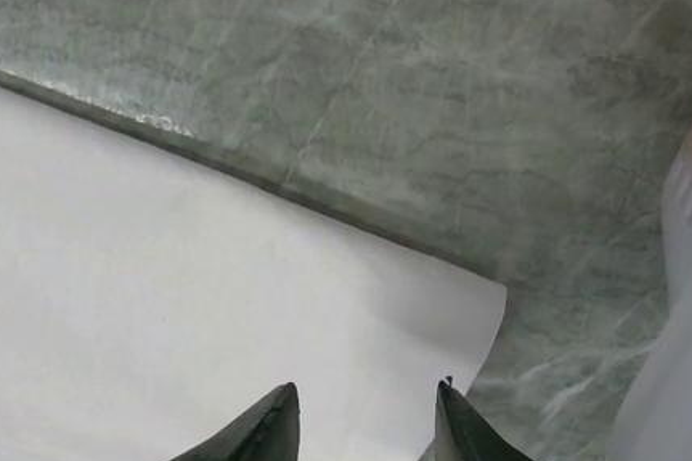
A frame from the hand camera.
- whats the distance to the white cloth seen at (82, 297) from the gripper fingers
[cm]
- 11.2 centimetres
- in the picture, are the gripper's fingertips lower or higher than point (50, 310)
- lower
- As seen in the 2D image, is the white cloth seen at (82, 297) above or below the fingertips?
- above
